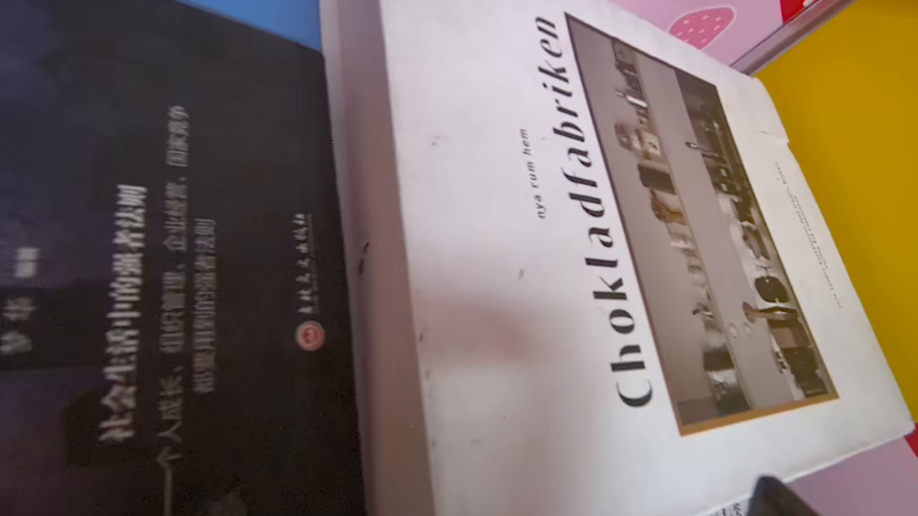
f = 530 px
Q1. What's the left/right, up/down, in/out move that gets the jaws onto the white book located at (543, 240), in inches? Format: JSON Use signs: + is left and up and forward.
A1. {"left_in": -0.5, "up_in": 0.6, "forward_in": 2.5}

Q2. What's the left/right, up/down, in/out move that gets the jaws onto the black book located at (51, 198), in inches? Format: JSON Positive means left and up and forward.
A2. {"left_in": 3.4, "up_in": 1.7, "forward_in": 1.2}

